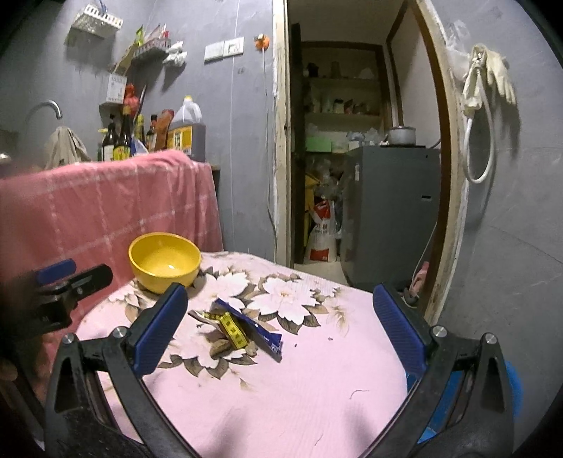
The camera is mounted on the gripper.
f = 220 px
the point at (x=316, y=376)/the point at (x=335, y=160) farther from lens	The point at (x=335, y=160).
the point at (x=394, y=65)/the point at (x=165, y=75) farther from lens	The point at (x=394, y=65).
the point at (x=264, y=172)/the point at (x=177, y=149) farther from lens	The point at (x=264, y=172).
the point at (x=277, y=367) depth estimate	9 inches.
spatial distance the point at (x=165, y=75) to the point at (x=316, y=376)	45 inches.
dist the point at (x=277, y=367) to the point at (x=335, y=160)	70 inches.
